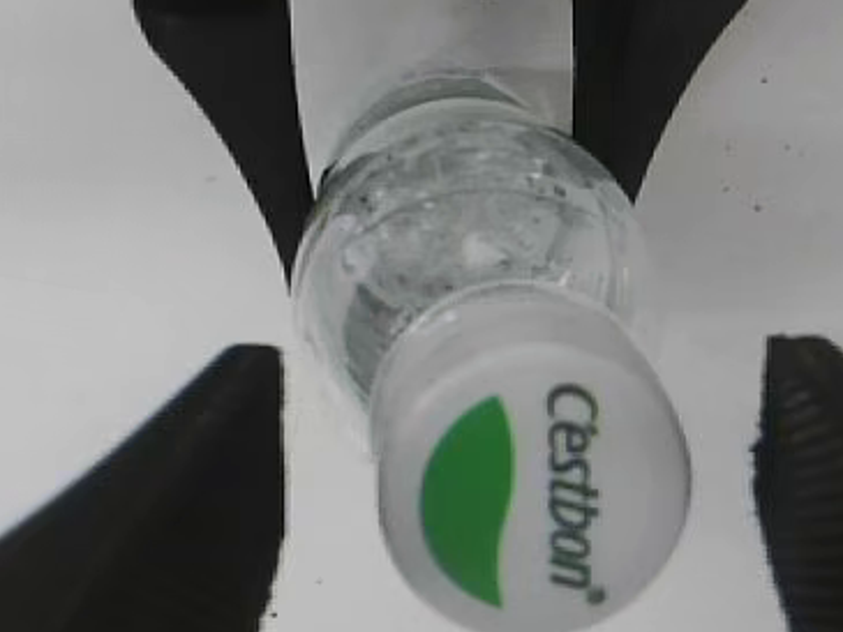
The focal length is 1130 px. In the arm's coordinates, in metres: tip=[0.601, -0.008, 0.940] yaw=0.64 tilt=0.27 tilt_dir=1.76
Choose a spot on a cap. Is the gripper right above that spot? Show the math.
Cap: pixel (532, 476)
Where the gripper would land: (530, 426)
Gap right in the picture ≈ -0.002 m
Gap up in the picture ≈ 0.000 m
Picture right, in the arm's axes = (cos(yaw), sin(yaw)) = (cos(0.64), sin(0.64)) = (0.802, 0.597)
Picture up, in the arm's axes = (-sin(yaw), cos(yaw)) = (-0.597, 0.802)
Move = gap right * picture right + gap up * picture up = -0.002 * (0.802, 0.597) + 0.000 * (-0.597, 0.802) = (-0.002, -0.001) m
New position = tip + move = (0.601, -0.008) + (-0.002, -0.001) = (0.599, -0.009) m
Length of the move = sqrt((-0.002)^2 + (-0.001)^2) = 0.002 m
Lined up (within 0.02 m)? 0.002 < 0.02, so yes
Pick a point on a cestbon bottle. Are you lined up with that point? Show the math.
Cestbon bottle: pixel (470, 234)
Where the gripper would land: (530, 426)
Gap right in the picture ≈ -0.003 m
Gap up in the picture ≈ 0.012 m
Picture right, in the arm's axes = (cos(yaw), sin(yaw)) = (cos(0.64), sin(0.64)) = (0.802, 0.597)
Picture up, in the arm's axes = (-sin(yaw), cos(yaw)) = (-0.597, 0.802)
Move = gap right * picture right + gap up * picture up = -0.003 * (0.802, 0.597) + 0.012 * (-0.597, 0.802) = (-0.010, 0.008) m
New position = tip + move = (0.601, -0.008) + (-0.010, 0.008) = (0.591, 0.000) m
Length of the move = sqrt((-0.010)^2 + 0.008^2) = 0.013 m
Lined up (within 0.02 m)? 0.013 < 0.02, so yes
